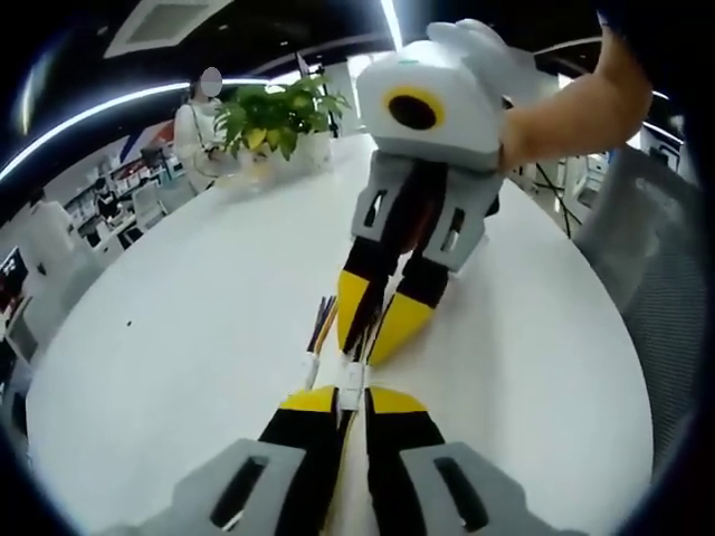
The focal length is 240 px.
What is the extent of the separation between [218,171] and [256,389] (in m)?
1.441

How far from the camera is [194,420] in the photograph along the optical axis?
0.121m

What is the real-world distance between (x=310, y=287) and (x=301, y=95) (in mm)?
538

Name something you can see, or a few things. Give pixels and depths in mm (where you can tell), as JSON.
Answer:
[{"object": "bare forearm", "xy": [570, 99]}, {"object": "potted plant", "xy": [273, 112], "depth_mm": 457}, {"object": "small white JST connector", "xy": [353, 375], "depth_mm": 130}, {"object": "round white table", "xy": [189, 335], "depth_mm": 191}, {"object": "person", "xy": [197, 127], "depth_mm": 954}]

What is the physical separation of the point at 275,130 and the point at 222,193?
0.370m

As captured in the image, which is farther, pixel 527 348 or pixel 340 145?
pixel 340 145

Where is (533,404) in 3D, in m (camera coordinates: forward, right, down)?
(0.097, 0.110, 0.078)

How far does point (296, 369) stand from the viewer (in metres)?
0.153

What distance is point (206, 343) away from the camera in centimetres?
18.1

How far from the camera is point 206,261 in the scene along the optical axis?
1.011ft

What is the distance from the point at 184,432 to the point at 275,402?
0.274 feet

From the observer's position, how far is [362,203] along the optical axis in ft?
0.471

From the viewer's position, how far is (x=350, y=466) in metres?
0.097

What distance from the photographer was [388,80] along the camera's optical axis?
81 mm

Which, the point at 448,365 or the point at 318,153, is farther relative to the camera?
the point at 318,153

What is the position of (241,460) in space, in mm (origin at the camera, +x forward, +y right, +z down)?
(44, -30, 49)

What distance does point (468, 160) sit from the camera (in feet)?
0.344

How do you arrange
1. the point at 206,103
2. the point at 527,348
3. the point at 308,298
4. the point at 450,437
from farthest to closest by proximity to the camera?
the point at 206,103
the point at 308,298
the point at 527,348
the point at 450,437
